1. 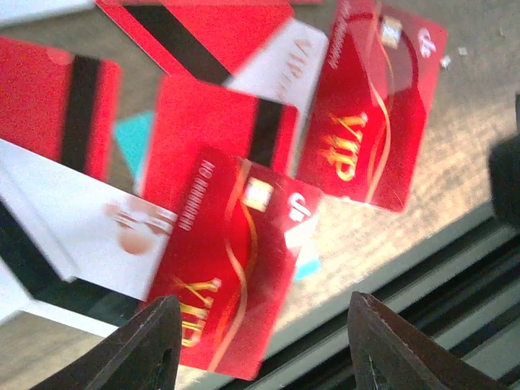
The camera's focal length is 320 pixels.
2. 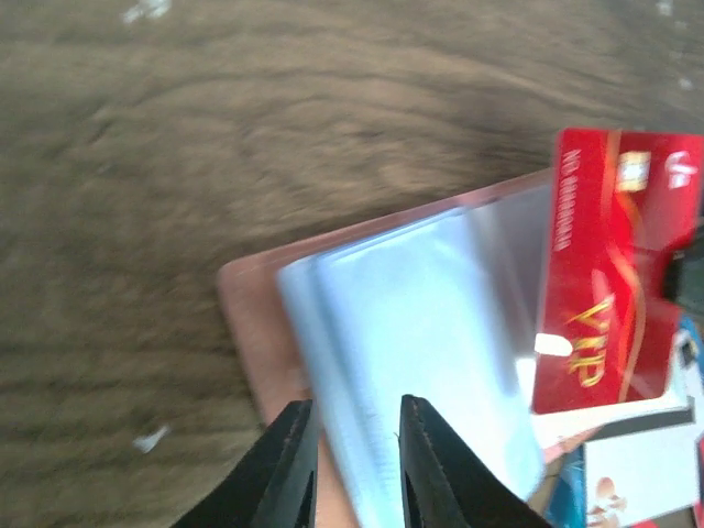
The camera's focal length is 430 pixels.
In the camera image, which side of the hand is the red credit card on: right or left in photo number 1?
left
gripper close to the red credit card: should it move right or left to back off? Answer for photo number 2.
left
